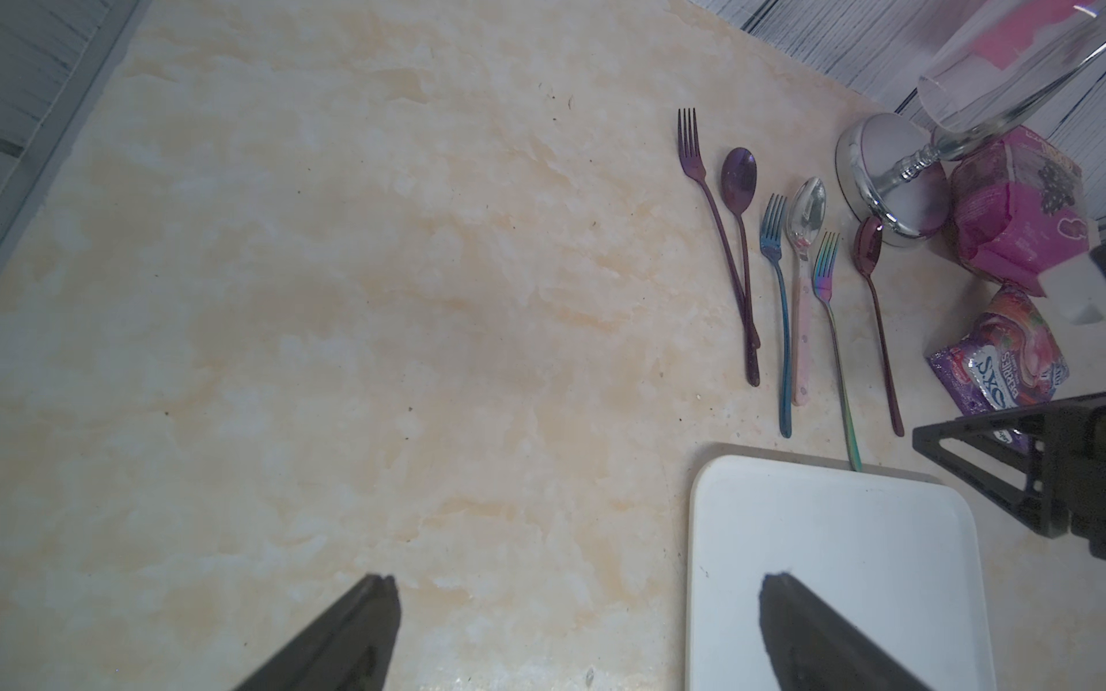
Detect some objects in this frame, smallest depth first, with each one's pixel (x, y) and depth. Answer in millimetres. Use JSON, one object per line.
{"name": "white rectangular tray", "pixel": [897, 558], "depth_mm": 329}
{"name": "metallic fork", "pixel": [692, 166], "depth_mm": 342}
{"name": "metallic spoon", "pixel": [738, 178], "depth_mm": 342}
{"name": "metallic fork", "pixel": [770, 243], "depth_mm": 354}
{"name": "metallic spoon", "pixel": [806, 216], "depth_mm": 360}
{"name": "metallic fork", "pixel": [824, 262], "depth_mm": 373}
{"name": "metallic spoon", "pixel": [867, 244], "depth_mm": 388}
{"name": "purple snack bag", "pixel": [1010, 357], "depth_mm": 389}

